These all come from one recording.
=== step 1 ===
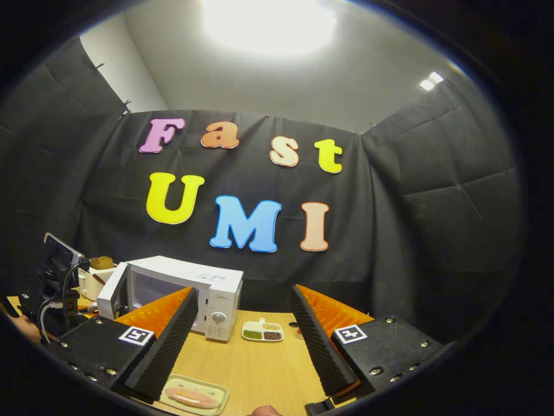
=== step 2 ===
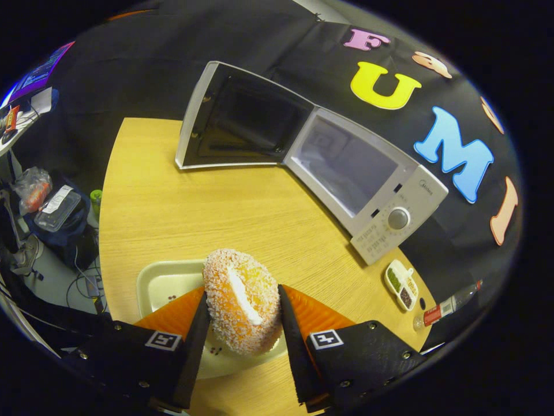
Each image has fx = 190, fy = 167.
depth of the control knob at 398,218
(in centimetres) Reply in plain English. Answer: Somewhere near 29.4cm.
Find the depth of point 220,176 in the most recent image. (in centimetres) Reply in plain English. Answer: About 35.6cm from the camera.
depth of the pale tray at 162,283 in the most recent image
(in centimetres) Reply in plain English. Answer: 15.4cm.
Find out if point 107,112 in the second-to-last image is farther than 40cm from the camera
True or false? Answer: true
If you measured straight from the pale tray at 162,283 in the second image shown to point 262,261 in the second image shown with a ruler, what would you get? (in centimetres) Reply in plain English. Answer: 13.8cm
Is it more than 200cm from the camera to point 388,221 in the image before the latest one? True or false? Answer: false
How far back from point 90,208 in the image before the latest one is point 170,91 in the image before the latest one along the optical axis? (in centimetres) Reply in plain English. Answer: Approximately 120.6cm.
